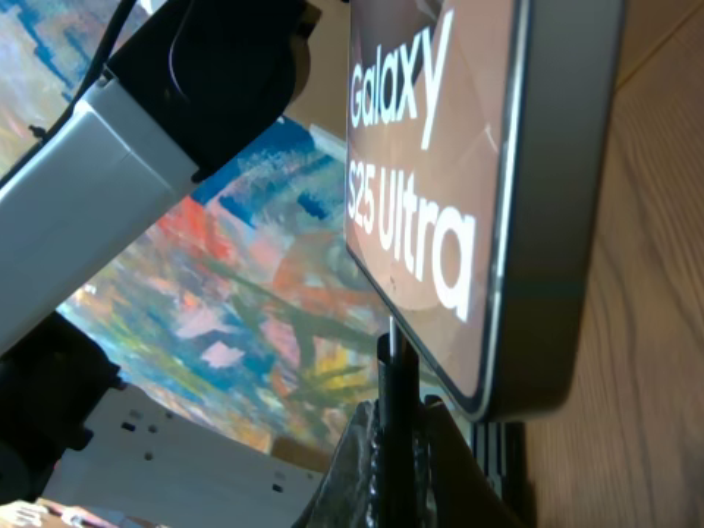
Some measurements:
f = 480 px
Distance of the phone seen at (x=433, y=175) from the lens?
Approx. 5.3 cm

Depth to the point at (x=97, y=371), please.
Approx. 31.9 cm

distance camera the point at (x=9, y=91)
Approx. 85.5 cm

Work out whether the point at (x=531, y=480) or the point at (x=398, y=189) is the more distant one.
The point at (x=531, y=480)

